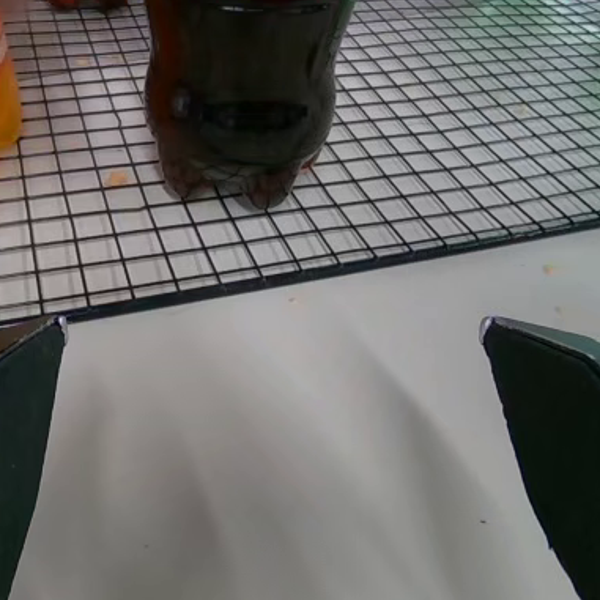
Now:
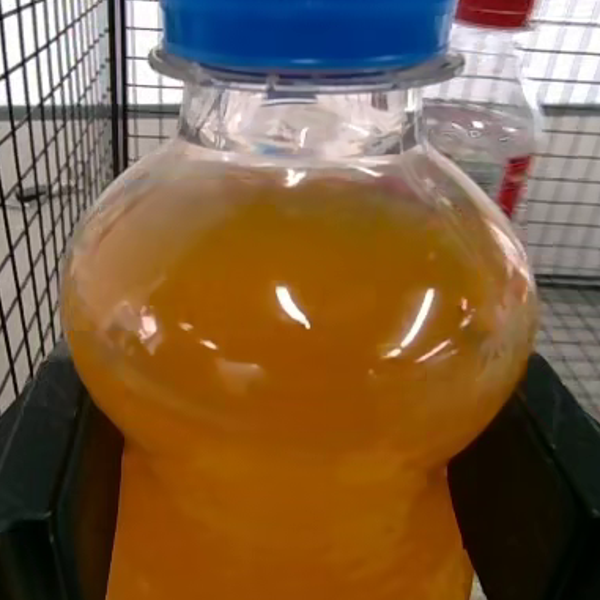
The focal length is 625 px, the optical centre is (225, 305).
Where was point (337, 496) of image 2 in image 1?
out of view
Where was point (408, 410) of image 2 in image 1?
out of view
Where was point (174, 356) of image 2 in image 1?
out of view
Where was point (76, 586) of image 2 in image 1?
on the gripper
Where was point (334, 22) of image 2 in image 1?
out of view
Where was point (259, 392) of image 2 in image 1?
out of view
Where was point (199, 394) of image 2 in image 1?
out of view
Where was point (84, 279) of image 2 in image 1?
out of view
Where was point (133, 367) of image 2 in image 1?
out of view
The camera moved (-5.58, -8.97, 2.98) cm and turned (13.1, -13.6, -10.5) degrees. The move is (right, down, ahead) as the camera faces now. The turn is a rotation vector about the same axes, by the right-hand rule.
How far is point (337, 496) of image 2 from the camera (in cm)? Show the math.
Match in image 1: out of view, so can't triangulate
Depth by eye ≈ 7.0 cm
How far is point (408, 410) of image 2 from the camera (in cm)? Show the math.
Match in image 1: out of view, so can't triangulate
Depth by eye ≈ 6.4 cm
